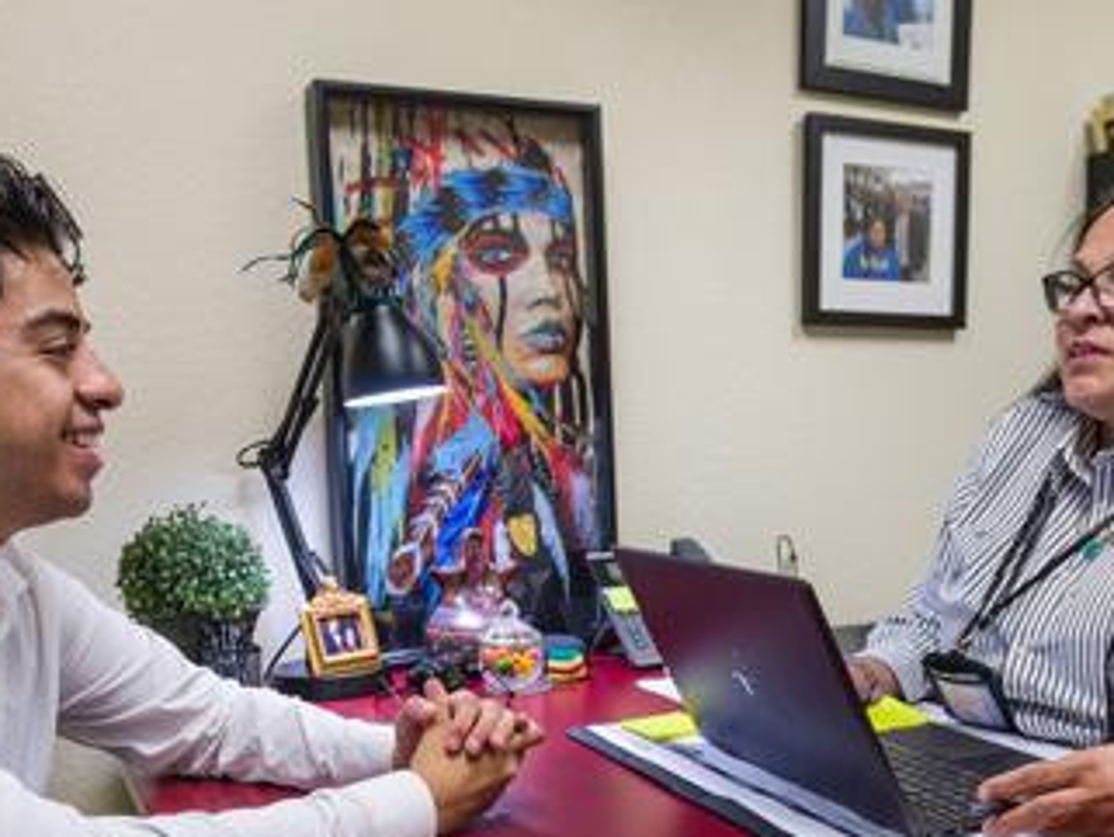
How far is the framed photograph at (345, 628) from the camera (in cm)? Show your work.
Edges: (327, 579), (327, 677)
True size: about 13.0 cm
Size in the image = 677 - 579 = 98 px
Focal length: about 1250 px
Depth = focal length * true size / size in the image = 1250 * 13.0 / 98 = 165.8 cm
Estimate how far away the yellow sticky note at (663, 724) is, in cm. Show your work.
Edges: (623, 729), (690, 716)
True size: about 7.8 cm
Size in the image = sqrt((690 - 623)^2 + (729 - 716)^2) = 68 px
Depth = focal length * true size / size in the image = 1250 * 7.8 / 68 = 143.4 cm
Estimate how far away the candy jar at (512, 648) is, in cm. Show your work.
Edges: (513, 601), (513, 696)
True size: about 12.7 cm
Size in the image = 696 - 601 = 95 px
Depth = focal length * true size / size in the image = 1250 * 12.7 / 95 = 167.1 cm
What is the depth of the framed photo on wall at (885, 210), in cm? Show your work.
Edges: (885, 119), (885, 330)
True size: about 37.7 cm
Size in the image = 330 - 119 = 211 px
Depth = focal length * true size / size in the image = 1250 * 37.7 / 211 = 223.3 cm
